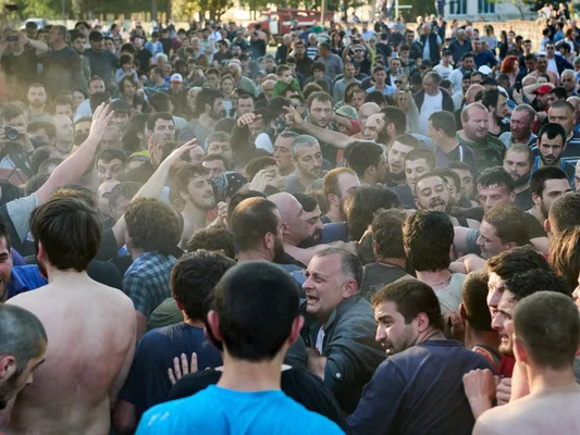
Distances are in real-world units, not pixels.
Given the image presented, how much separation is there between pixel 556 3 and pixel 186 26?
20.1 m

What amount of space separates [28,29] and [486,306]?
560 inches

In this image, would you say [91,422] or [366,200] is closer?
[91,422]

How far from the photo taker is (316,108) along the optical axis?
1126cm

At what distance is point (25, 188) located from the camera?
7.32 metres

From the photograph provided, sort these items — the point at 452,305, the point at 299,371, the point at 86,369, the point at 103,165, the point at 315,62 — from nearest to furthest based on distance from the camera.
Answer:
the point at 299,371, the point at 86,369, the point at 452,305, the point at 103,165, the point at 315,62

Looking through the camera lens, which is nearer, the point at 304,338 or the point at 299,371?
the point at 299,371

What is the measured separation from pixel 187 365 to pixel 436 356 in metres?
1.01

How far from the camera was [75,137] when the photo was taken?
9.88 meters

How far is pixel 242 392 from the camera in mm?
2456

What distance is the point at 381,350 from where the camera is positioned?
4251 mm

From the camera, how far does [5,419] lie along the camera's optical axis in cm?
360

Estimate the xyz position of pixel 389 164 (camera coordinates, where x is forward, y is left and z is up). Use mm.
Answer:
(8736, -908, 484)

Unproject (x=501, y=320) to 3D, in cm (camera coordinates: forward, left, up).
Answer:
(381, -85, -41)

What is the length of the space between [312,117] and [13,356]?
27.2 feet

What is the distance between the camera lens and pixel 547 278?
12.7 feet

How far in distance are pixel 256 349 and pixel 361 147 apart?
18.1ft

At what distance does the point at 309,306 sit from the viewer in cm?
456

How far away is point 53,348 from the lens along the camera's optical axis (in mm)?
3739

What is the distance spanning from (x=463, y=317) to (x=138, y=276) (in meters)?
1.72

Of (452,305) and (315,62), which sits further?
(315,62)

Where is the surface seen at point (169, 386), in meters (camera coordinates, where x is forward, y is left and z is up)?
(3.94, 0.50, -0.70)

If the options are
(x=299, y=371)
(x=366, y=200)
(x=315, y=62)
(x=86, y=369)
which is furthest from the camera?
(x=315, y=62)
